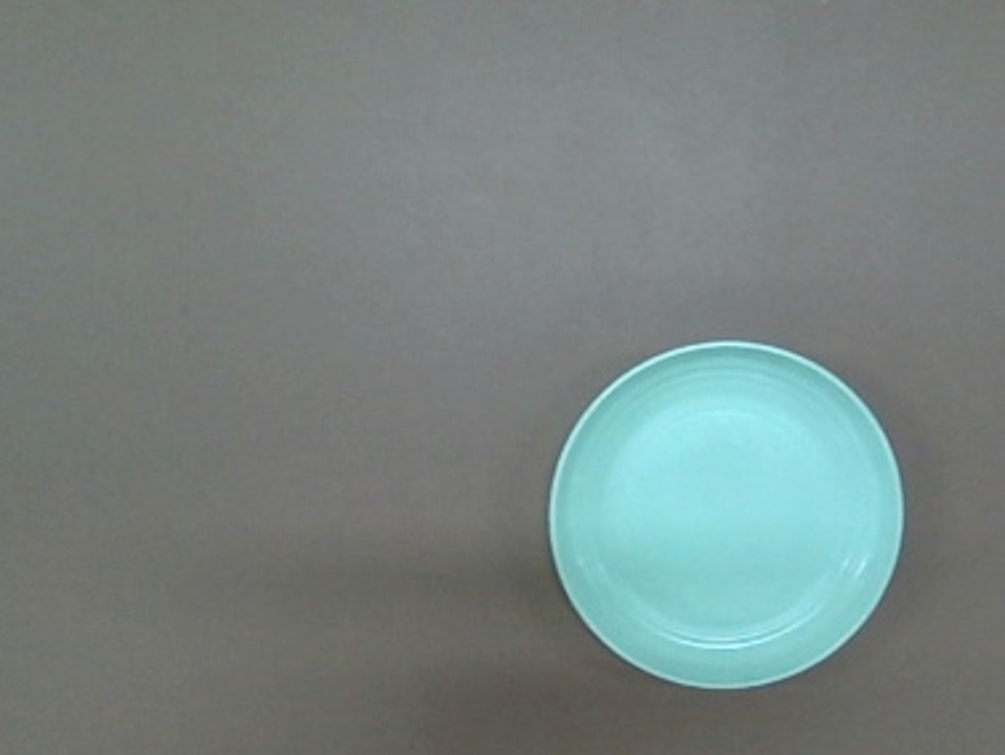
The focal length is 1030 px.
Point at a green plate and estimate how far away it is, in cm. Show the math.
Location: (727, 485)
Endpoints: (551, 515), (902, 515)
Apparent span = 902 - 551 = 351 px
Real span ~ 19.7 cm
Depth = focal length * real span / apparent span = 1030 * 19.7 / 351 = 57.8 cm
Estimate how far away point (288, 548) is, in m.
0.603
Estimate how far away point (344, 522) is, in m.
0.602
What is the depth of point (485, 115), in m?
0.569
